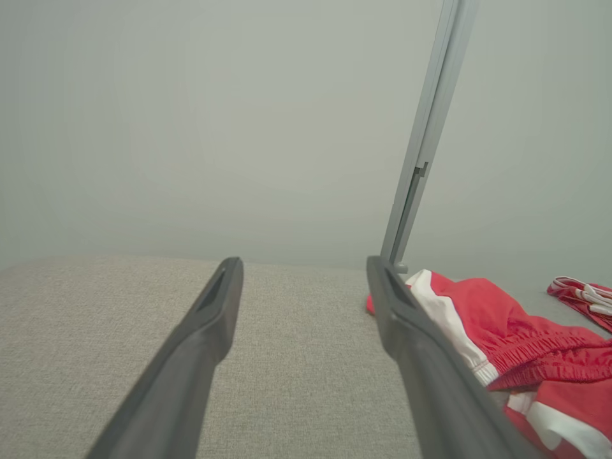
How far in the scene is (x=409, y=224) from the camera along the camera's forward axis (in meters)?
0.783

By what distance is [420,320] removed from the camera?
0.251 feet

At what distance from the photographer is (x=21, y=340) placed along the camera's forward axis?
0.930 ft

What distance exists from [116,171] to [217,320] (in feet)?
2.349

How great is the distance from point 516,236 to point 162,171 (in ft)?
2.888

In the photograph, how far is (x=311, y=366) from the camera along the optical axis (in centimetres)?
28.7

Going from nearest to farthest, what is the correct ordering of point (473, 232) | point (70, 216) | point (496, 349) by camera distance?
point (496, 349) < point (70, 216) < point (473, 232)

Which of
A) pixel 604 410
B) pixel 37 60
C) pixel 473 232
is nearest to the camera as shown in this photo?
pixel 604 410

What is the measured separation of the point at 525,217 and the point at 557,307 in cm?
41.3

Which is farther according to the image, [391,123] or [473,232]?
[473,232]

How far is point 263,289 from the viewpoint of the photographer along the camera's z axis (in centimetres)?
40.0

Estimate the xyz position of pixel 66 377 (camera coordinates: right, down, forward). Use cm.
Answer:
(-19.1, 11.9, 25.1)

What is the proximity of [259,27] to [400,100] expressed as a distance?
31.3 centimetres

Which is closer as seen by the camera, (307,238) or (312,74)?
(312,74)

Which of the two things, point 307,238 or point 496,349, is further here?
point 307,238

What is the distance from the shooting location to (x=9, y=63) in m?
0.569

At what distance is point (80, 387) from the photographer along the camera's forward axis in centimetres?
24.4

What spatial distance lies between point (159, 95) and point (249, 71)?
0.607 ft

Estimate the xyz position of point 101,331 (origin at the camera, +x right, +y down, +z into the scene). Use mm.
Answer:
(-193, 97, 301)

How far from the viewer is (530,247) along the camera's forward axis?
83.3 centimetres

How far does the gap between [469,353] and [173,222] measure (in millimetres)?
648

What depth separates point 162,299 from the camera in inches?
14.05

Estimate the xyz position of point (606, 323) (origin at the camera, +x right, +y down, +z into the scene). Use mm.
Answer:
(412, 129, 414)
